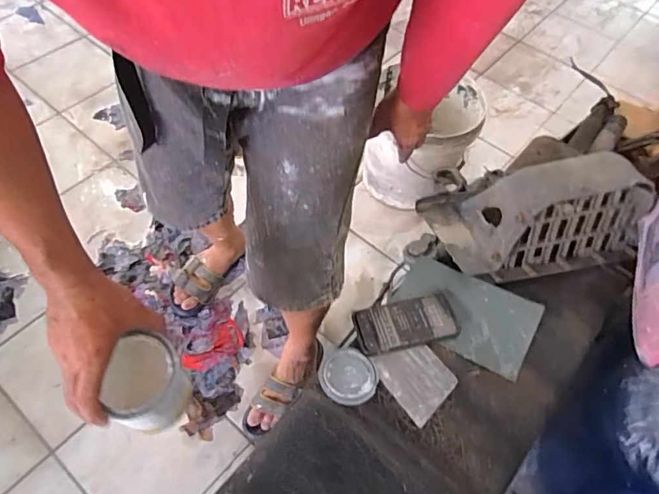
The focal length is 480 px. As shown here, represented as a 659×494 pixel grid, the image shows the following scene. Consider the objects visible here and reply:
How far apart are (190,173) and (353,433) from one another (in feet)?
1.509

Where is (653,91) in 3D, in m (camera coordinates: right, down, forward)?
(1.263, -0.605, 1.942)

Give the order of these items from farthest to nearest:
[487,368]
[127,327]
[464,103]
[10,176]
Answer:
[464,103], [487,368], [127,327], [10,176]

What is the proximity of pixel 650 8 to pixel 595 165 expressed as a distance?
1.846m

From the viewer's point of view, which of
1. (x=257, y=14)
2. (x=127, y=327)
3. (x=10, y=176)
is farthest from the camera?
(x=127, y=327)

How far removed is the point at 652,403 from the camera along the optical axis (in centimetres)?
78.1

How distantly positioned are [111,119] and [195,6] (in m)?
1.439

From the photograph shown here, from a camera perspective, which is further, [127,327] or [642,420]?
[642,420]

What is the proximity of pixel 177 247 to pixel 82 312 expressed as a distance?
0.824 metres

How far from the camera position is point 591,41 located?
1.940m

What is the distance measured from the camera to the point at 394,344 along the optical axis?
31.17 inches

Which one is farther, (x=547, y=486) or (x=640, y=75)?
(x=640, y=75)

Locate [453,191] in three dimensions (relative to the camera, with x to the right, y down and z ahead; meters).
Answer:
(0.240, -0.108, 0.948)

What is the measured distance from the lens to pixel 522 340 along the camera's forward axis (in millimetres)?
806

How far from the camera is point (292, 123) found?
21.66 inches

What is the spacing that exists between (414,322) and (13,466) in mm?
883

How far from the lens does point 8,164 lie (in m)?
0.392

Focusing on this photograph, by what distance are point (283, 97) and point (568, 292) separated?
650mm

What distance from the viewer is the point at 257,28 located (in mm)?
295

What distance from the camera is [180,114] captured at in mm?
615

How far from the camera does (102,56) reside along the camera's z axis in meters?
1.709

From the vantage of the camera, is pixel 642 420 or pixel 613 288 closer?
pixel 642 420

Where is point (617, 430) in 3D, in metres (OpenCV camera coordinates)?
(0.474, 0.304, 0.812)
